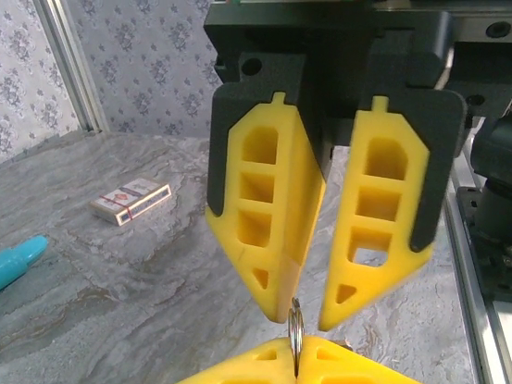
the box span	9.1 cm
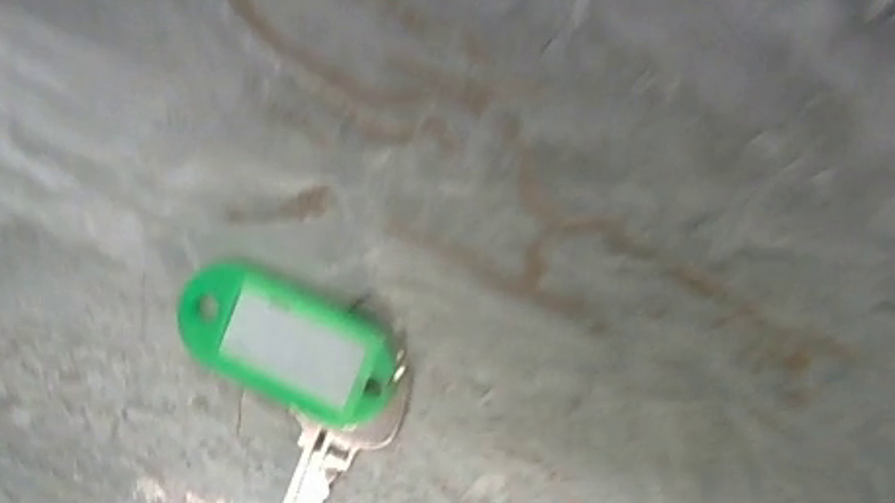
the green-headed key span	4.9 cm
